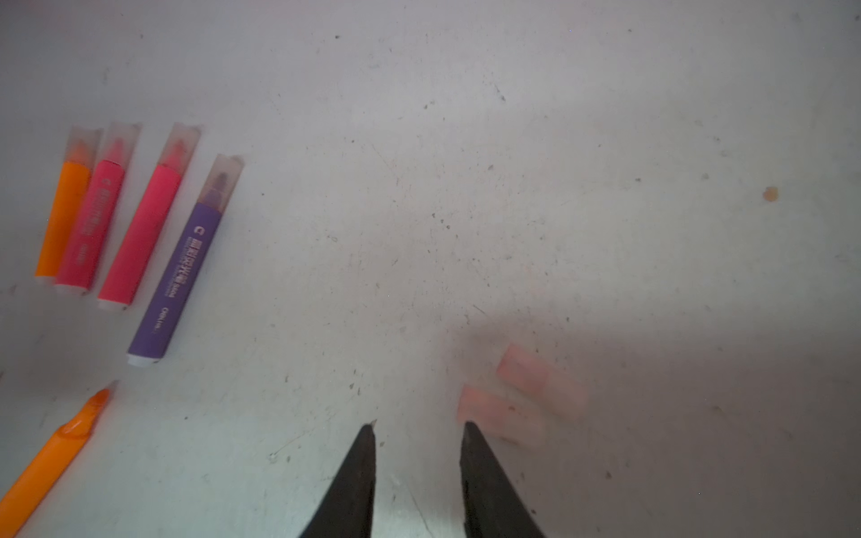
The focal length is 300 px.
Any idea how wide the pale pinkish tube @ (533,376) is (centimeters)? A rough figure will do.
2 centimeters

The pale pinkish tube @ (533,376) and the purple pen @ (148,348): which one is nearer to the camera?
The pale pinkish tube

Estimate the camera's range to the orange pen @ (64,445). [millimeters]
171 millimeters

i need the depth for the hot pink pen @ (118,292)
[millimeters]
200 millimeters

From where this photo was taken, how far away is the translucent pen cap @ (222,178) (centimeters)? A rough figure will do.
22 centimeters

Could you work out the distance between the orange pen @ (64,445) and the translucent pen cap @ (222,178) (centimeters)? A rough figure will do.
17 centimeters

